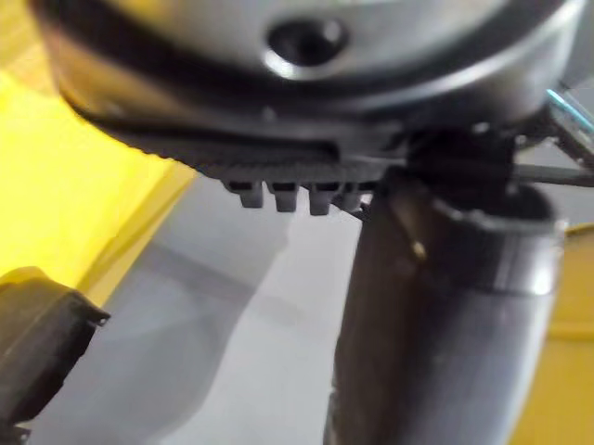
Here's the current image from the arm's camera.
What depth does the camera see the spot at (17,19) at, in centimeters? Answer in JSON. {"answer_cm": 12.4}
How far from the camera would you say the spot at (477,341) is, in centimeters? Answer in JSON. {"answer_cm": 4.7}
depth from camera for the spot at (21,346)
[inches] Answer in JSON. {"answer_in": 8.1}
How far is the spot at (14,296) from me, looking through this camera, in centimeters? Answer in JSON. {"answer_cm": 21.3}
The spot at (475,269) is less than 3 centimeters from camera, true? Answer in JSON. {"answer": false}
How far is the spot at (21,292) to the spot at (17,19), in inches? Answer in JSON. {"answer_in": 7.7}
